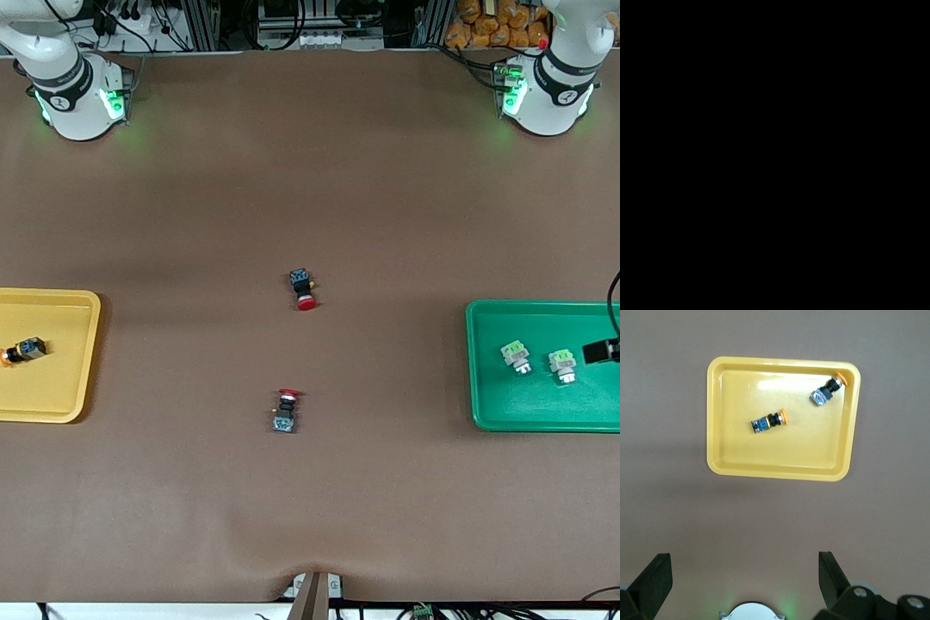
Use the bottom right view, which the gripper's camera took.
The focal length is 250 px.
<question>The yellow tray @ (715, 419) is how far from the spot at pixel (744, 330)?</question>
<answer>206 mm</answer>
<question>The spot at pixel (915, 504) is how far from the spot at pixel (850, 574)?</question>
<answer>248 mm</answer>
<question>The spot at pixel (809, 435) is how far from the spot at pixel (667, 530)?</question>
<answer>447 mm</answer>
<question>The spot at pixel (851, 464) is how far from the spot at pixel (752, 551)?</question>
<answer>341 mm</answer>
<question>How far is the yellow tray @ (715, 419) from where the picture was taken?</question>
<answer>572 mm</answer>
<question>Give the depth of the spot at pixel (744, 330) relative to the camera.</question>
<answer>545 mm</answer>
